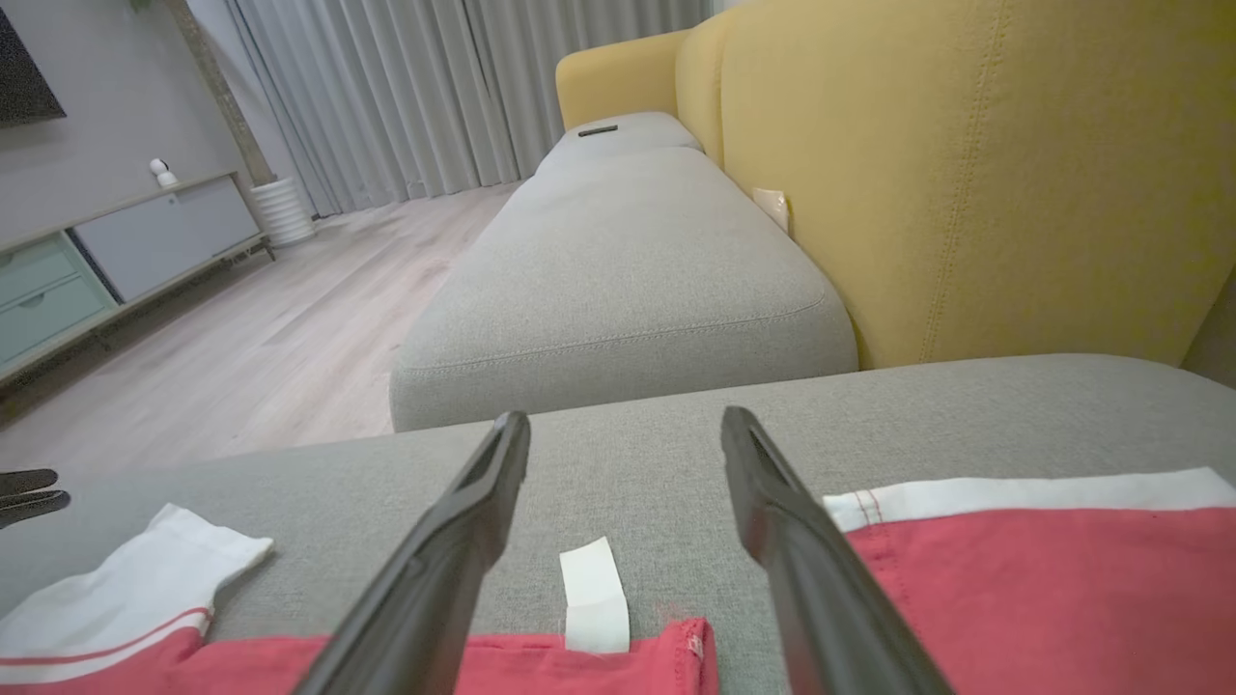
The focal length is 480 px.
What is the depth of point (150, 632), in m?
0.23
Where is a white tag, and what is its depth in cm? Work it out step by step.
Position in the image: (595, 588)
Opposite edges: (566, 598), (624, 594)
Size in pixels = √((624 − 566)² + (598 − 594)²) = 58 px
True size ≈ 2.6 cm
Depth = focal length × true size ÷ size in pixels = 480 × 2.6 ÷ 58 = 21.5 cm
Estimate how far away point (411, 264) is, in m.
2.11
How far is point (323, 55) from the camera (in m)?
3.06
